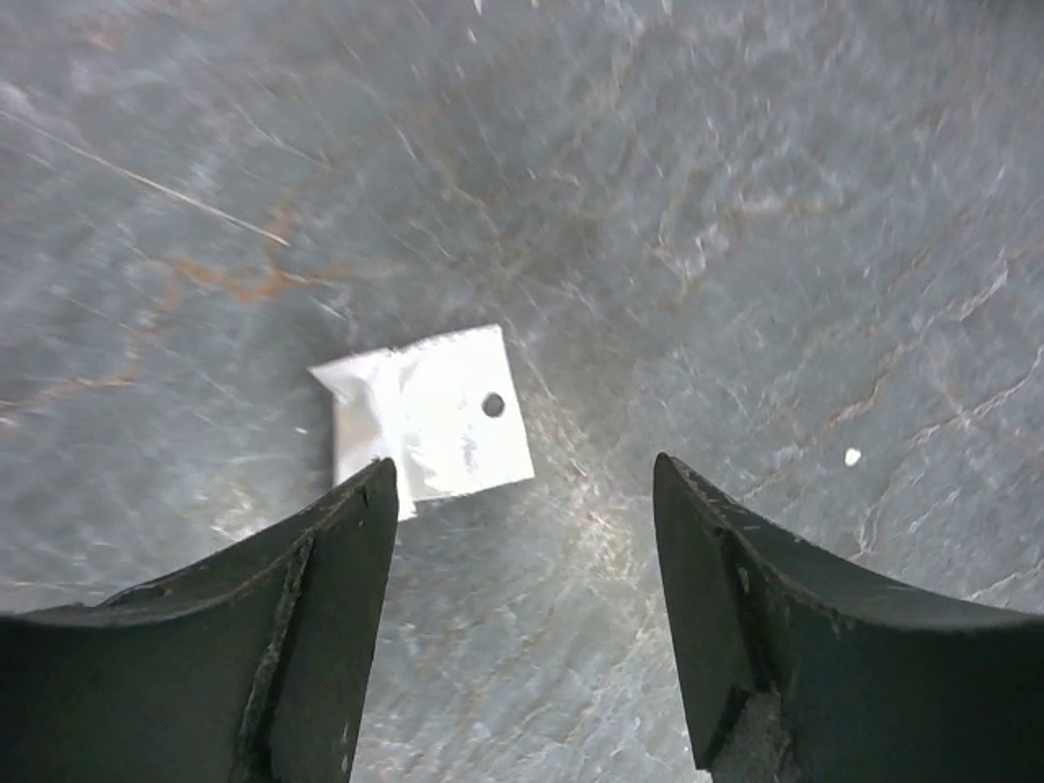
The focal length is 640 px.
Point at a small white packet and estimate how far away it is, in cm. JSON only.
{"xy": [433, 406], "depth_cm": 20.3}
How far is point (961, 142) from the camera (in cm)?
25.8
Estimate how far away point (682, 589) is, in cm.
11.9
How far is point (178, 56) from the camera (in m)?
0.186
